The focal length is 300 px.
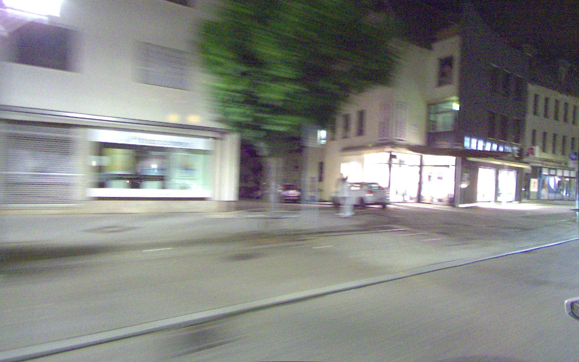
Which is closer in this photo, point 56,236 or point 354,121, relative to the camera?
point 56,236

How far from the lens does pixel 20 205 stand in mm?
8983

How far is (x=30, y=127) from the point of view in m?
9.10

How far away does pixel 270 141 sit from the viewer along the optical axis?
7.07m

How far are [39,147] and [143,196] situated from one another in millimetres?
3284

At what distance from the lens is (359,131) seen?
2284 cm

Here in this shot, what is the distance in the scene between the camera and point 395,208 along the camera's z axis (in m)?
14.7

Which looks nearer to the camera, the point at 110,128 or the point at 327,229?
the point at 327,229

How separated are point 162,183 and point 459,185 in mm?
16798

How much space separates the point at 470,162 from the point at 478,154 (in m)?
4.21

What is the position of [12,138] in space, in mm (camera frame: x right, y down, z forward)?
(-8433, -1300, 8971)

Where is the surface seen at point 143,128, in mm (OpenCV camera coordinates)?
(-5193, -1842, 10375)

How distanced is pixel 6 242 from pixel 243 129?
5.04 m

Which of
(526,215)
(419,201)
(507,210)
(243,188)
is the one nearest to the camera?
(526,215)

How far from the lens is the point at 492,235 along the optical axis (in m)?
8.54

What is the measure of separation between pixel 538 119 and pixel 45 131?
115 ft

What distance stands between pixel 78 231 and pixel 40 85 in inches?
208

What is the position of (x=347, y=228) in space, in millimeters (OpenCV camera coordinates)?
(1633, 1265, 8632)

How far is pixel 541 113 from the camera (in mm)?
27536

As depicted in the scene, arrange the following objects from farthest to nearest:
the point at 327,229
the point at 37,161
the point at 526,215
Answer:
the point at 526,215 → the point at 37,161 → the point at 327,229

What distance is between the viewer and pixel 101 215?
8.93 metres

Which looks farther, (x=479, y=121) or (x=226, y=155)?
(x=479, y=121)

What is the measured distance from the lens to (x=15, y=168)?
29.6 feet
